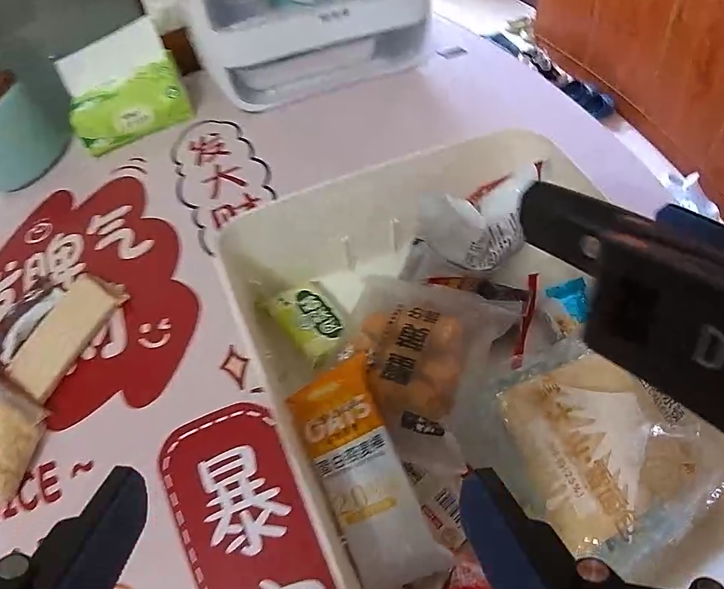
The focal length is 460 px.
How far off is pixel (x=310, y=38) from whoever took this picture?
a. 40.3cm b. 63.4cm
a. 40.3cm
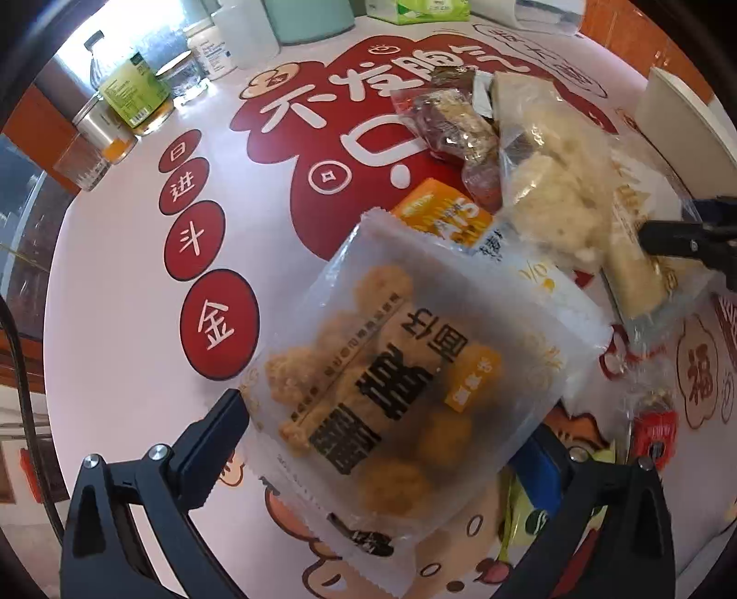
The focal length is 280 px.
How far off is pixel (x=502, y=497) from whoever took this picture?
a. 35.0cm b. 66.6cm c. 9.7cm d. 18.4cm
c. 9.7cm
